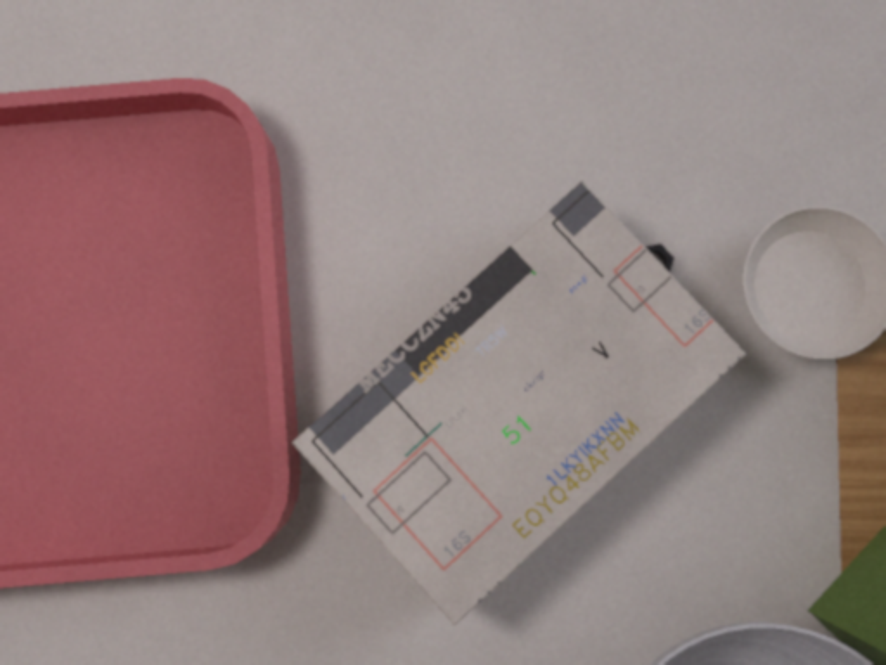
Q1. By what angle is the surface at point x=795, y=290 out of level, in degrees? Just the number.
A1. 0

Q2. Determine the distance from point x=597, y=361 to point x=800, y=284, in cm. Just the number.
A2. 12.0

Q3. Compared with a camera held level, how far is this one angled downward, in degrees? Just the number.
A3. 85

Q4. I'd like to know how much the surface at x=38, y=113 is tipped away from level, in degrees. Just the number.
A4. 89

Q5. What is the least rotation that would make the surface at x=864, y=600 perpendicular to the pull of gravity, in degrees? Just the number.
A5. 90

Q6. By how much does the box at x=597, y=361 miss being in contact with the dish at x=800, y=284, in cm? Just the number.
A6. 2.4

